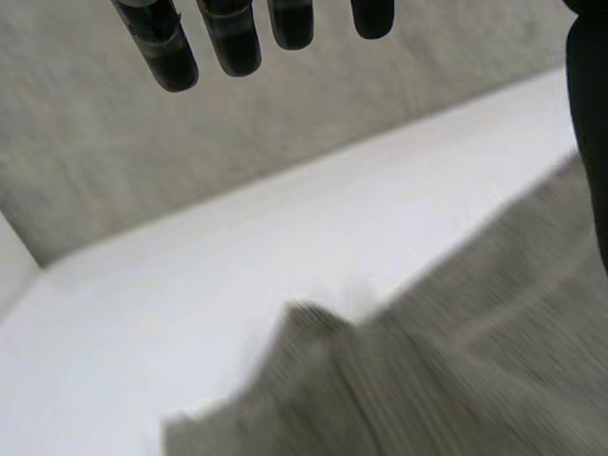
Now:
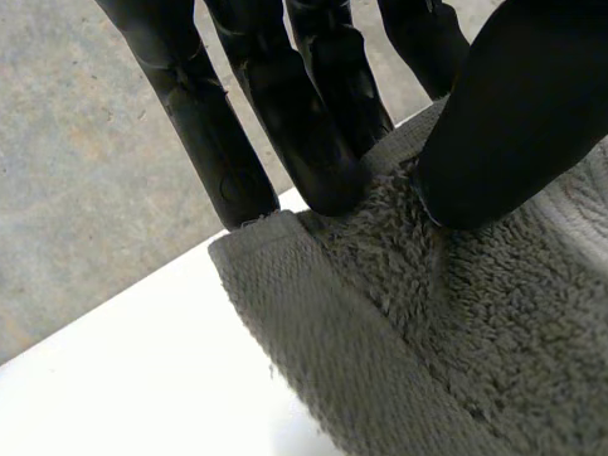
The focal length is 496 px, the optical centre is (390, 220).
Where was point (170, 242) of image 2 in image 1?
[219, 180]
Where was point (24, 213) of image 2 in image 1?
[116, 138]
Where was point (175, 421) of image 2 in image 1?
[203, 303]
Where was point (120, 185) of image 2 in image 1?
[188, 129]
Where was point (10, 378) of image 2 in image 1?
[89, 258]
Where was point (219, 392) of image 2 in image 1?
[234, 291]
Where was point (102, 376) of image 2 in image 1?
[157, 268]
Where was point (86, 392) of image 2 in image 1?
[145, 276]
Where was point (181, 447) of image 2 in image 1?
[204, 318]
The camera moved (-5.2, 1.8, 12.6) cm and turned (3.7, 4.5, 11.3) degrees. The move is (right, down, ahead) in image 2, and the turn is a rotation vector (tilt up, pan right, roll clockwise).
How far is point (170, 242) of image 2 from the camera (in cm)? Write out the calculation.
In image 1: (219, 180)
Lens distortion: small
Corrected for the turn = (219, 180) rotated by (-3.7, -4.5, -11.3) degrees = (173, 250)
Shift in y = 250 - 242 = 8 px, too small to triangulate
Depth by eye: about 55.8 cm
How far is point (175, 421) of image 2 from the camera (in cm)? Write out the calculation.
In image 1: (203, 303)
Lens distortion: small
Corrected for the turn = (203, 303) rotated by (-3.7, -4.5, -11.3) degrees = (178, 380)
Shift in y = 380 - 421 = -41 px
Pixels from centre = 380 - 220 = 160 px
Depth = (focal length * move down - pixels from centre * move ahead) / shift = (496 * 1.8 - 160 * 12.6) / (-41) = (892.8 - 2016) / (-41) = -1123.2 / (-41) = 27.4 cm
